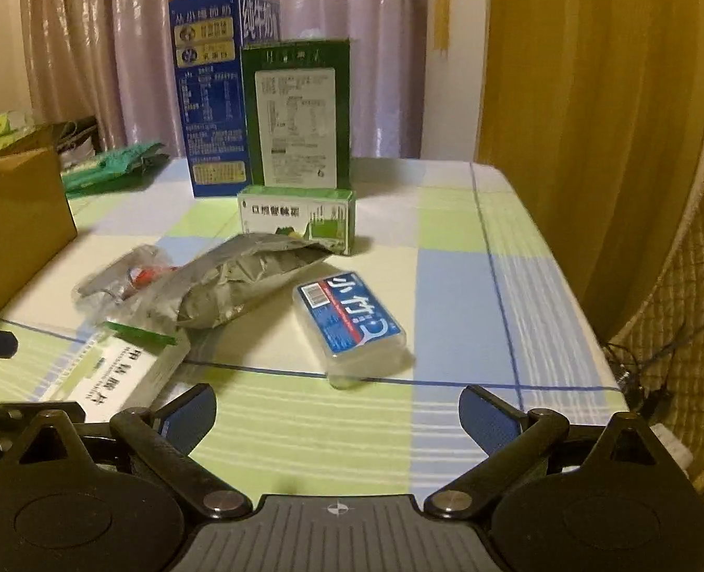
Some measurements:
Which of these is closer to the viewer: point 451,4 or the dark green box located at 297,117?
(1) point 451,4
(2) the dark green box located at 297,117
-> 2
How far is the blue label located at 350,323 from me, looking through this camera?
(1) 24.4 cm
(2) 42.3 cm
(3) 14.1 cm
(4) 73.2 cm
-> 1
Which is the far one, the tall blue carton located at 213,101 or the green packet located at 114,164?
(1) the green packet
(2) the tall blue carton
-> 1
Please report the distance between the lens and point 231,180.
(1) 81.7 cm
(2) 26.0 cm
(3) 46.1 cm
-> 3
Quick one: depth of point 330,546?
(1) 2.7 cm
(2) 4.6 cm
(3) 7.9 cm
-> 2
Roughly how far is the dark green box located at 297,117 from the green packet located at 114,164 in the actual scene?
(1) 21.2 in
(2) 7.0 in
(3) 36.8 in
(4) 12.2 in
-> 4
